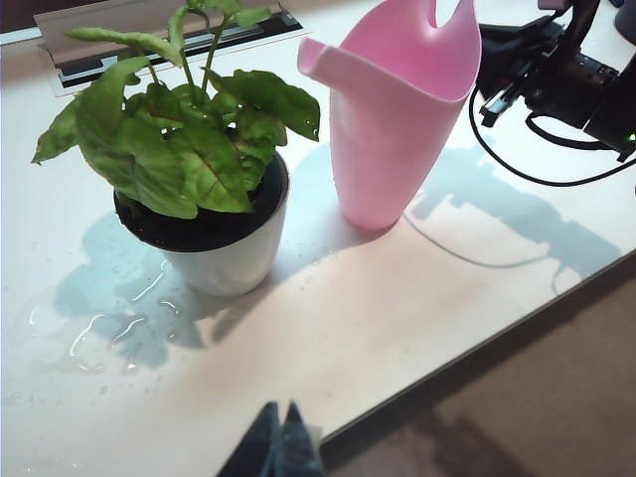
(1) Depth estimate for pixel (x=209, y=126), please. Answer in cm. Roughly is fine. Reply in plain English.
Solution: Around 28 cm.
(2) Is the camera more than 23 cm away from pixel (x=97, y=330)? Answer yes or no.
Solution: yes
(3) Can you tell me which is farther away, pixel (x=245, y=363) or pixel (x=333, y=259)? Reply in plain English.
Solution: That would be pixel (x=333, y=259).
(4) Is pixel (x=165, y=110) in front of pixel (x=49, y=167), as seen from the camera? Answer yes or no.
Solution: yes
